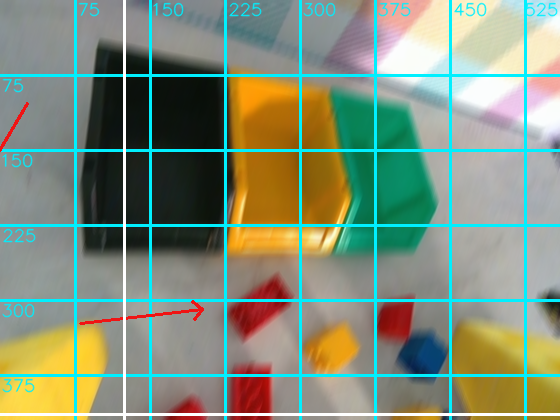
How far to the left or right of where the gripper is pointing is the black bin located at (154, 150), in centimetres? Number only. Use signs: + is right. -13.1
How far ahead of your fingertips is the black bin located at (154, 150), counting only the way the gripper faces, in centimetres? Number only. 29.5
